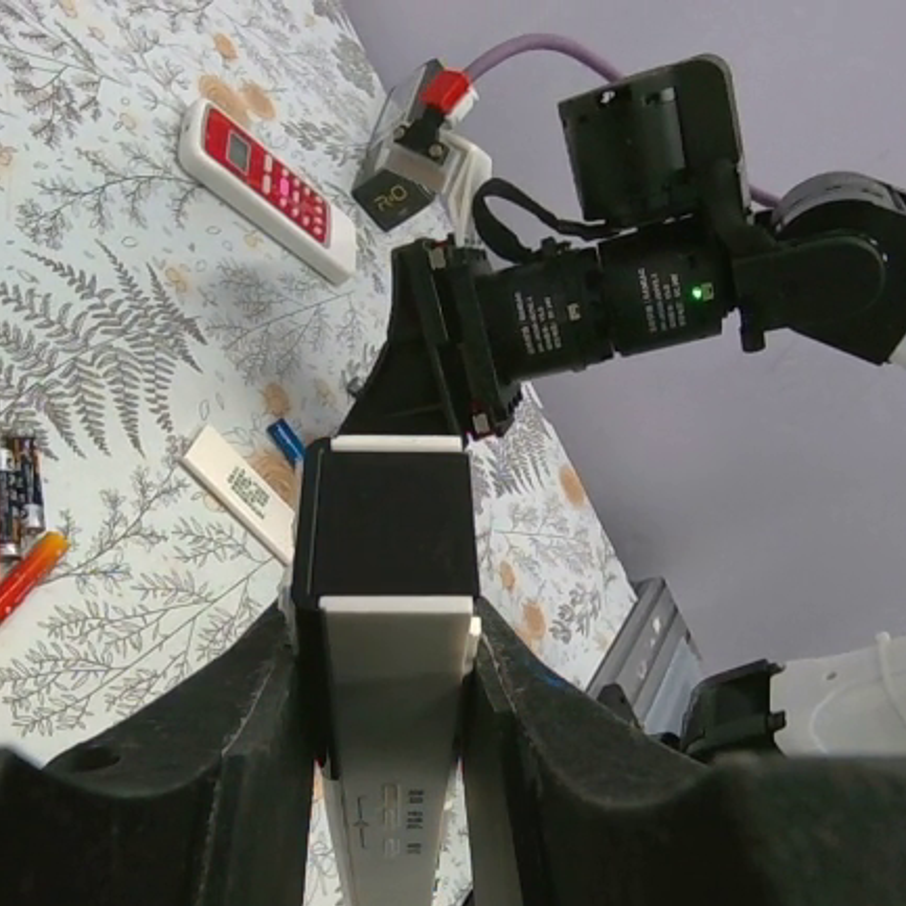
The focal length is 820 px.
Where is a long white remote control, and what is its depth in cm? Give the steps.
Pixel: (220, 155)
Endpoints: (183, 123), (354, 264)
Apparent size = √((354 - 183)² + (264 - 123)²) = 222 px
Physical size ≈ 13.2 cm
Distance = focal length × physical size / apparent size = 820 × 13.2 / 222 = 48.8 cm
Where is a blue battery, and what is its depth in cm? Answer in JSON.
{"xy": [281, 429], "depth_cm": 43.7}
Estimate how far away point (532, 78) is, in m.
0.699
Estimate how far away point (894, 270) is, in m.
0.324
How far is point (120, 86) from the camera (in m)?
0.441
